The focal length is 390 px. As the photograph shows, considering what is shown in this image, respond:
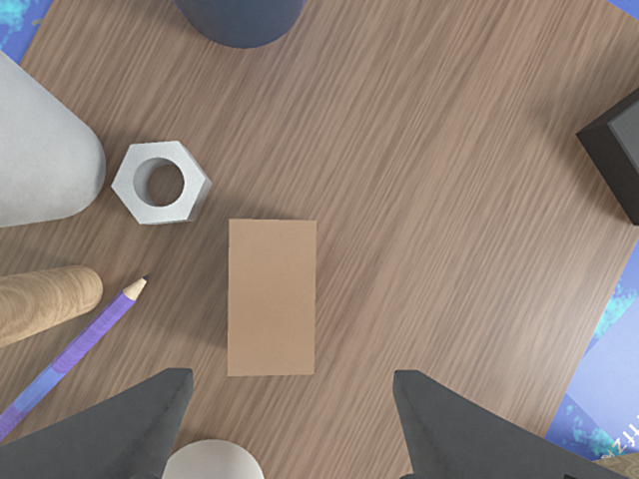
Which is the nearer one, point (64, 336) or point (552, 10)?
point (64, 336)

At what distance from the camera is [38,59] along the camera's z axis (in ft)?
0.554

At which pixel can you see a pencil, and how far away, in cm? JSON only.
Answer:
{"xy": [69, 356], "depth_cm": 16.5}

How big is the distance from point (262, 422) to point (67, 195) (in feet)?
0.416

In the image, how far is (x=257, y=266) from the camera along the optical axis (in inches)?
5.91

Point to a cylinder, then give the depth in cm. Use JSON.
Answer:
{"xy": [45, 299], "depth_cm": 13.1}

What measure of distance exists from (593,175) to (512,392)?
116 millimetres

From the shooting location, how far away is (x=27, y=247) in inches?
6.69

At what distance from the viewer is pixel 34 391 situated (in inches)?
6.47

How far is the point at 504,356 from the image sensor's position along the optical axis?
0.635 feet

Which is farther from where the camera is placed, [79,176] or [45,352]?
[45,352]

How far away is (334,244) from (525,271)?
0.096 m

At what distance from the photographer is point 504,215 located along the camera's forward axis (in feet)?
0.630

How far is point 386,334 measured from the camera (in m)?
0.187

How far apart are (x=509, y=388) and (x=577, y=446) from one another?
0.050 meters

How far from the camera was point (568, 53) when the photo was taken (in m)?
0.194

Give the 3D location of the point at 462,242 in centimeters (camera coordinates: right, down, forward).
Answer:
(7.0, 0.2, 19.0)

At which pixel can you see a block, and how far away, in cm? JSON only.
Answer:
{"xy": [272, 297], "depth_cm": 15.1}

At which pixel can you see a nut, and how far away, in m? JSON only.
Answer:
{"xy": [140, 174], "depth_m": 0.164}

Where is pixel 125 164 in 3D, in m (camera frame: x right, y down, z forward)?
(-0.078, -0.030, 0.157)
